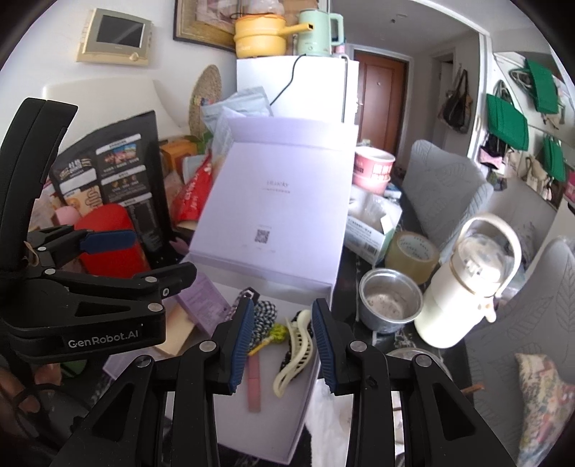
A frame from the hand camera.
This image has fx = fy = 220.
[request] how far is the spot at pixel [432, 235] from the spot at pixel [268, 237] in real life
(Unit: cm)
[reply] About 44.3 cm
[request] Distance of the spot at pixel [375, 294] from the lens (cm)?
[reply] About 31.7 cm
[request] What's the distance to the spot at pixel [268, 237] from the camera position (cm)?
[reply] About 30.7 cm
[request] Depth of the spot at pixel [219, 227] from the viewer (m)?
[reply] About 0.324 m
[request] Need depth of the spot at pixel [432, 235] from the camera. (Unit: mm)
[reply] About 480 mm
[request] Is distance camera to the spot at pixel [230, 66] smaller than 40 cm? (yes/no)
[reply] No
